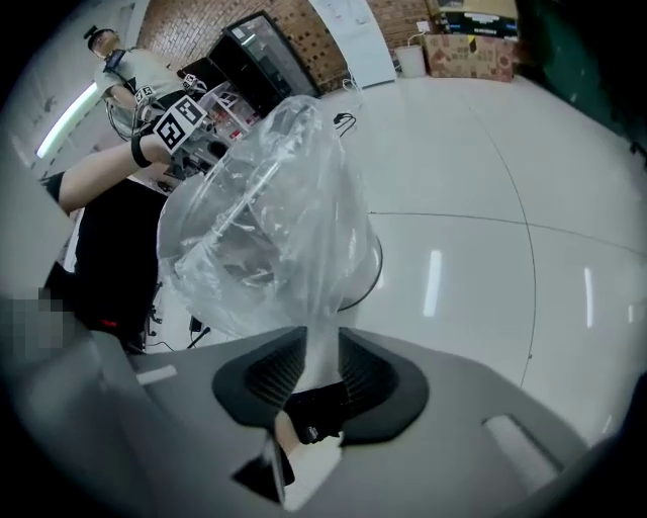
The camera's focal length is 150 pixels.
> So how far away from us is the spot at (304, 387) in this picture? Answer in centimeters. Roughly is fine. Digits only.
30
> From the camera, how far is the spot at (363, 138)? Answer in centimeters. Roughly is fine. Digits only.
54
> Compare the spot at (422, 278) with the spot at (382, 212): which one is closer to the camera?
spot at (422, 278)
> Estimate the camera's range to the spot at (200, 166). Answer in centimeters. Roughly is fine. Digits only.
23
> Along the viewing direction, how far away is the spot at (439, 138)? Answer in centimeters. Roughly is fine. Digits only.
37
